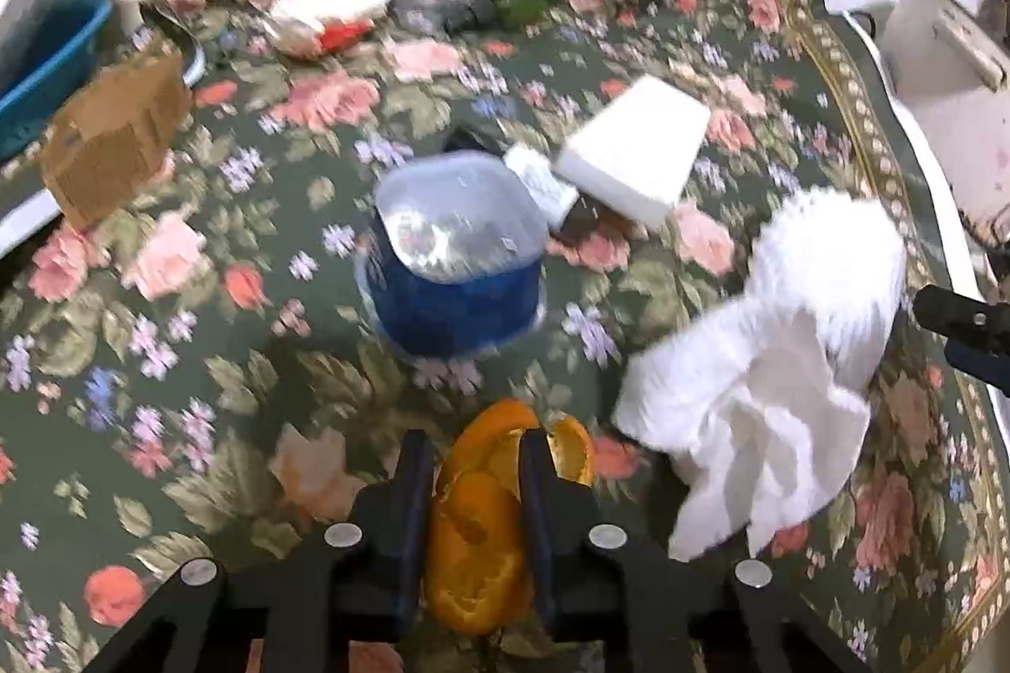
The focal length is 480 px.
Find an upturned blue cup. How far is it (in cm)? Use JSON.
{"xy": [453, 283], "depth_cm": 14.1}
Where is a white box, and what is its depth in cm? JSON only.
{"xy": [632, 150], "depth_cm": 18.4}
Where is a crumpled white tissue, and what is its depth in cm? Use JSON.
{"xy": [750, 431], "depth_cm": 13.7}
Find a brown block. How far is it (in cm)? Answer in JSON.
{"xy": [116, 150], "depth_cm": 16.9}
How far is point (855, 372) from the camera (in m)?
0.167
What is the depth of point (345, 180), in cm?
20.8
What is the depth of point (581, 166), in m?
0.176
